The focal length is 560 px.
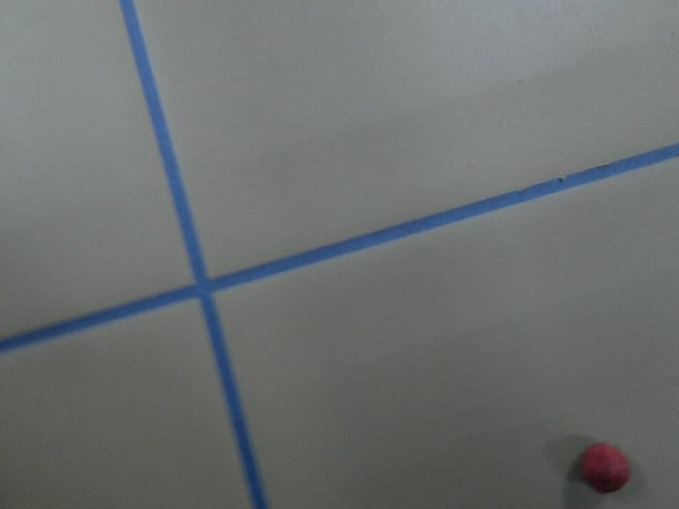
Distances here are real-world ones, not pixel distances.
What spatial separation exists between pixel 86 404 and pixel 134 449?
0.045m

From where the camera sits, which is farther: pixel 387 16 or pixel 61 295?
pixel 387 16

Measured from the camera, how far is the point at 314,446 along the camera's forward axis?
378mm

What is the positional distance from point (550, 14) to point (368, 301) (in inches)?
9.97

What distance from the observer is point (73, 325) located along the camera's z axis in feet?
1.268

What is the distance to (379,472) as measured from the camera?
0.376 meters

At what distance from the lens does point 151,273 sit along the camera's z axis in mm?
391

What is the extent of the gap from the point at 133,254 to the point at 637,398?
36.7cm

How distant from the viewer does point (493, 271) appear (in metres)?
0.393

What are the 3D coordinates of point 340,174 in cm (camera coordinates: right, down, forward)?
(0.1, -5.7, 40.1)

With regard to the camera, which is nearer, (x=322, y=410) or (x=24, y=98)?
(x=322, y=410)

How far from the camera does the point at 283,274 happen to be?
39.2 cm

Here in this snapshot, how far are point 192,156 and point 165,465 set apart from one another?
0.704ft

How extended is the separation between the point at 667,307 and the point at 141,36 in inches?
16.74

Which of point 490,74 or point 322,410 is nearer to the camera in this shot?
point 322,410

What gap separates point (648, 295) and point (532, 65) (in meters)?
0.187

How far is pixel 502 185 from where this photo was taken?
400 mm

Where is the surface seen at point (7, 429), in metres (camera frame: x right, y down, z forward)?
(-0.225, 0.119, 0.378)

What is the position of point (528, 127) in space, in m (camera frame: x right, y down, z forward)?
(0.138, -0.092, 0.406)

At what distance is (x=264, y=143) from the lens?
15.87 inches

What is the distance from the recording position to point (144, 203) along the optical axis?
39.7 cm
